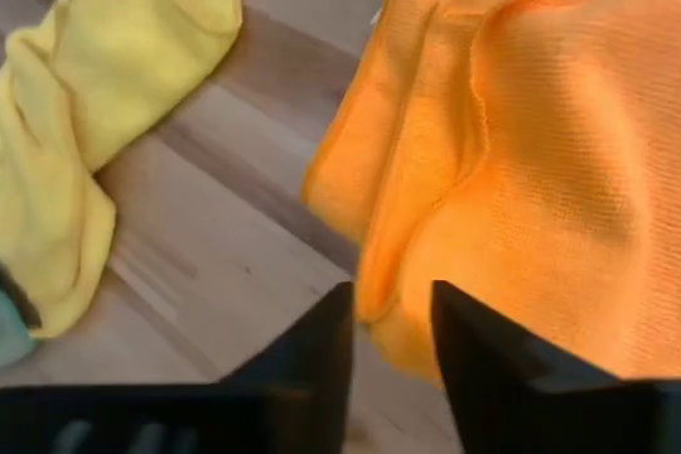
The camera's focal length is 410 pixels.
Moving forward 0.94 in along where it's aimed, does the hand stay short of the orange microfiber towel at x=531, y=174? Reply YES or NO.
YES
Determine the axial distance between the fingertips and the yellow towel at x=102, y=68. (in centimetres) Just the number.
14
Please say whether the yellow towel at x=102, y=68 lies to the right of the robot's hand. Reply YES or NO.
NO
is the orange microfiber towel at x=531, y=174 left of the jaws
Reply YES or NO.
NO
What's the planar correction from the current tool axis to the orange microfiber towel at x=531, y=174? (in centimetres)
5 to the right, 2 up
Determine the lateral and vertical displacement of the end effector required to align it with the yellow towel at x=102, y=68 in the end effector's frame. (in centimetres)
15 to the left, 6 up
